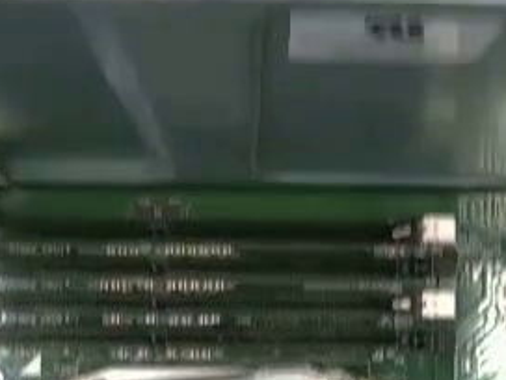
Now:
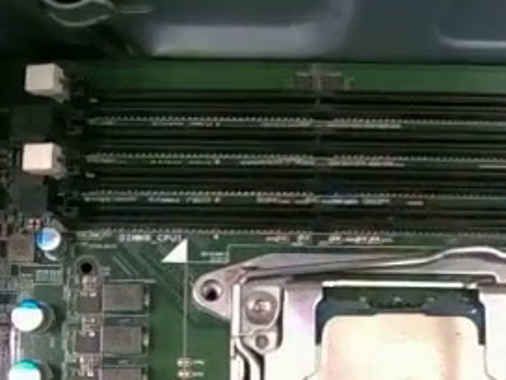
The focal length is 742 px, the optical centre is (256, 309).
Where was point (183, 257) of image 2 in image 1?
[37, 370]
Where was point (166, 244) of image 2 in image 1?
[23, 359]
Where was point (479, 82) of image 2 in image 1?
[305, 209]
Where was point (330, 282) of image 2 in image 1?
out of view
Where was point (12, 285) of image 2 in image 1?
out of view
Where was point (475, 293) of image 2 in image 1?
out of view
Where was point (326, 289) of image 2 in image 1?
out of view
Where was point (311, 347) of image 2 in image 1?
out of view
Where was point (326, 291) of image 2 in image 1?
out of view
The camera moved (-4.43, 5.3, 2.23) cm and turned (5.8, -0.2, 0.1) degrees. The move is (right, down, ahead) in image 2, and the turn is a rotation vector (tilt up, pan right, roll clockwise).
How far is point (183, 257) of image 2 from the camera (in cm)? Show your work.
Match in image 1: (37, 370)
Lens distortion: small
Corrected for the turn = (37, 370) rotated by (-5.8, 0.2, -0.1) degrees = (37, 447)
Disparity in y = 447 − 257 = 190 px
Pixels from centre = 447 − 309 = 138 px
Depth = (focal length × move down − pixels from centre × move ahead) / disparity = (742 × 5.3 − 138 × 2.23) / 190 = (3932.6 − 307.74) / 190 = 3624.86 / 190 = 19.1 cm
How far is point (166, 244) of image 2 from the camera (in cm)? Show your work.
Match in image 1: (23, 359)
Lens distortion: small
Corrected for the turn = (23, 359) rotated by (-5.8, 0.2, -0.1) degrees = (23, 436)
Disparity in y = 436 − 244 = 192 px
Pixels from centre = 436 − 309 = 127 px
Depth = (focal length × move down − pixels from centre × move ahead) / disparity = (742 × 5.3 − 127 × 2.23) / 192 = (3932.6 − 283.21) / 192 = 3649.39 / 192 = 19.0 cm
